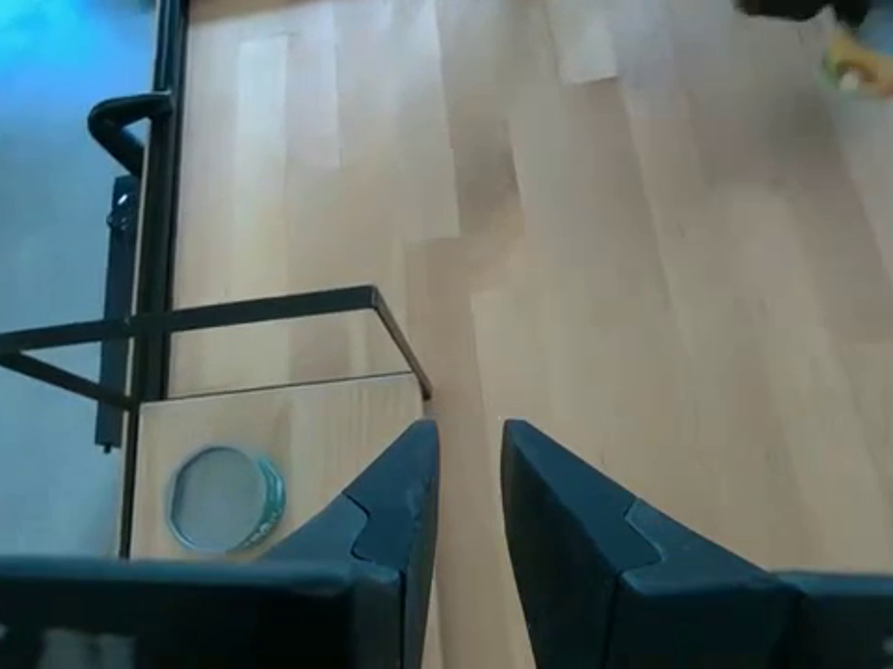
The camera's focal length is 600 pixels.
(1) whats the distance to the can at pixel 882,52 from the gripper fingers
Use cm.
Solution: ~41 cm
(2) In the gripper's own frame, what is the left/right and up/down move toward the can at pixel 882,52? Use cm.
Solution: 27 cm to the right / 10 cm up
